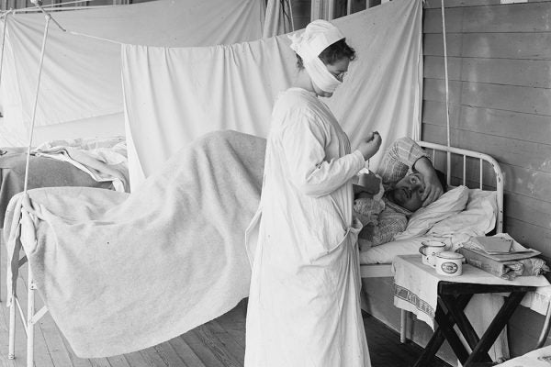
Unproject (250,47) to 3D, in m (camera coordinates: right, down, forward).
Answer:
(-0.14, -0.74, 4.13)

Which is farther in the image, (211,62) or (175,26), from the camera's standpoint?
(175,26)

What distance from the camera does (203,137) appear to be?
11.8 feet

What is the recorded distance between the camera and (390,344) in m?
3.93

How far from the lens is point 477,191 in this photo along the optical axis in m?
3.58

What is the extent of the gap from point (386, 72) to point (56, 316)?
2160 mm

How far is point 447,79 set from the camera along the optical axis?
12.7 feet

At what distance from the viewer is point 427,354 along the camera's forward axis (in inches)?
130

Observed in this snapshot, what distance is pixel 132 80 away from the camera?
158 inches

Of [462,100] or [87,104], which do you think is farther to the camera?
[87,104]

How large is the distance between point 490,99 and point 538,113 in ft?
1.11

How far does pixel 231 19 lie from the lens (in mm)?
5801

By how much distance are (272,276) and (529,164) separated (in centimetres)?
133

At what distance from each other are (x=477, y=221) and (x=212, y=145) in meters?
1.26

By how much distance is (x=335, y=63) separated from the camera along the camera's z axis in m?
2.66

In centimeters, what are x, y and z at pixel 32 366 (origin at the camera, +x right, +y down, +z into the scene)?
(-101, 76, 316)

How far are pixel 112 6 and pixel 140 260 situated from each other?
9.72 feet

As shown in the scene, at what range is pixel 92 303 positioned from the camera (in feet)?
10.1

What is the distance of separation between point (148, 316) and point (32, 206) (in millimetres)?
739

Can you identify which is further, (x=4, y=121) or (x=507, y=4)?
(x=4, y=121)

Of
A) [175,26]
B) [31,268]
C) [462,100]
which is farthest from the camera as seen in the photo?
[175,26]

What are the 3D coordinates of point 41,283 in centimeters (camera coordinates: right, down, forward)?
(-93, 40, 305)

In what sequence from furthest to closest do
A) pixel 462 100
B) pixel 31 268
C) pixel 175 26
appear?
pixel 175 26, pixel 462 100, pixel 31 268
